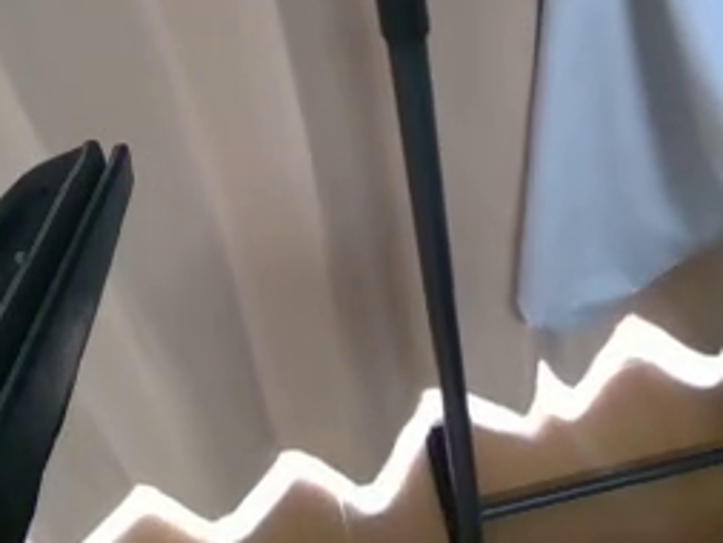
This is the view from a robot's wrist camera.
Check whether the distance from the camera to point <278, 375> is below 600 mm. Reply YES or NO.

NO.

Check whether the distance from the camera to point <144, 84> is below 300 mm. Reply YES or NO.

NO.

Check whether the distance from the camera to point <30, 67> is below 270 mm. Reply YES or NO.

NO.

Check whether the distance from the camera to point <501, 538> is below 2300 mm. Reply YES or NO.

YES.

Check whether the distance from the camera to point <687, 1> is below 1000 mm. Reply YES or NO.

YES.

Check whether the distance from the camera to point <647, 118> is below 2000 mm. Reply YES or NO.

YES.

